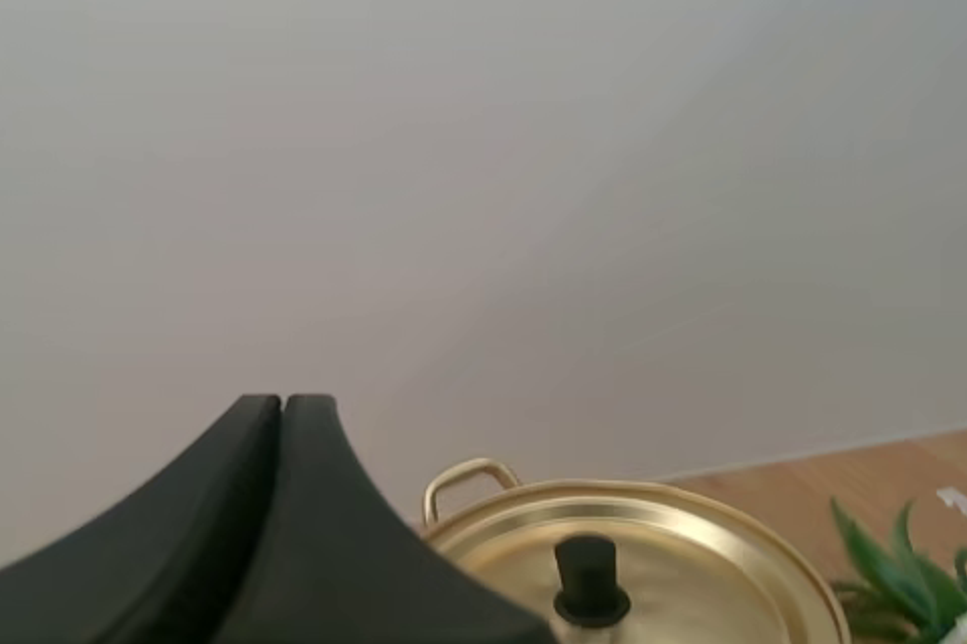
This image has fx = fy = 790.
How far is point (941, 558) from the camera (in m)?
0.395
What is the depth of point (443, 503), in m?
0.508
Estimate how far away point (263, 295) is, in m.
0.480
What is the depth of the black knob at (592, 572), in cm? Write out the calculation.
Physical size ≈ 3.2 cm
Opposite edges: (592, 535), (592, 626)
Size in pixels = 626 − 535 = 91 px
Distance = focal length × physical size / size in pixels = 790 × 3.2 / 91 = 27.8 cm
